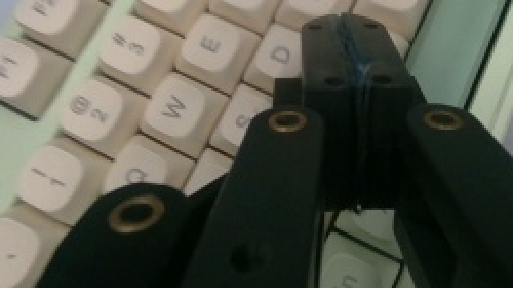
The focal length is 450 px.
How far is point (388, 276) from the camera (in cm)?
9.9
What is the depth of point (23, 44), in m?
0.117
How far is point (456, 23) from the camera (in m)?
0.111
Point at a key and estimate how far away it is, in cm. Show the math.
Location: (17, 73)
Opposite edges: (3, 102), (34, 44)
Size in the image = √((34 − 3)² + (102 − 44)²) = 66 px
Real size ≈ 1.7 cm
Distance = focal length × real size ÷ size in the image = 450 × 1.7 ÷ 66 = 11.6 cm
